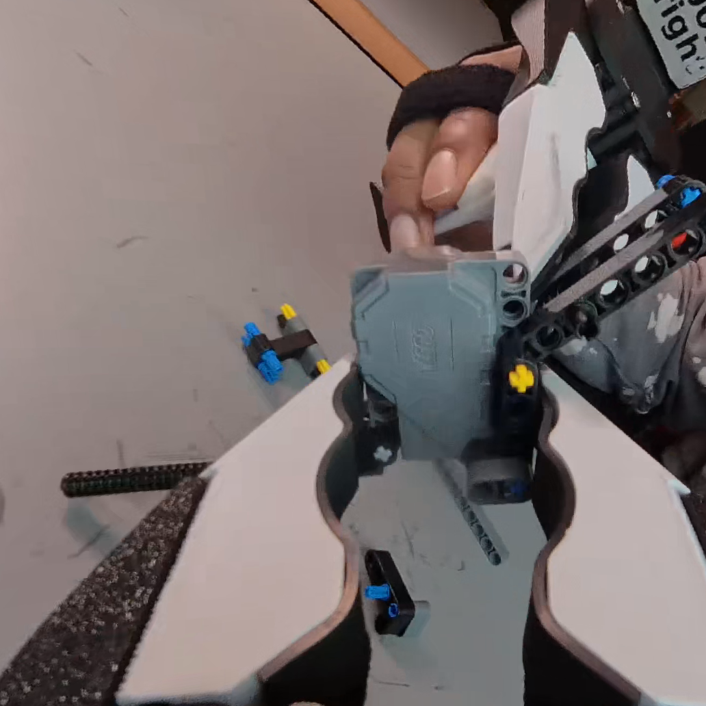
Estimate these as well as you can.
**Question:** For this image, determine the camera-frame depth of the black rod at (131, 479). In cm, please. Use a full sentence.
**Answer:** The estimated depth of the black rod at (131, 479) from the camera is 17.4 cm.

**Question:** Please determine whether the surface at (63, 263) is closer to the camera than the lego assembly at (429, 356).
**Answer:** Nope.

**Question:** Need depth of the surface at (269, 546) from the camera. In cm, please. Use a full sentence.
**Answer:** In camera coordinates, the surface at (269, 546) has a depth of 8.1 cm.

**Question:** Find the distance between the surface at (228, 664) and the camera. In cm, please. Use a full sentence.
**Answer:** Measured from the camera, the surface at (228, 664) is 6.5 cm away.

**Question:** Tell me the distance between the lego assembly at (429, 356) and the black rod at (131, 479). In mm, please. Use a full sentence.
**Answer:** The distance separating the lego assembly at (429, 356) and the black rod at (131, 479) is roughly 104 mm.

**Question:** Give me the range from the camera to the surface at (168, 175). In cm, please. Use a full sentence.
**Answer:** From the lens, the surface at (168, 175) is about 30.0 cm away.

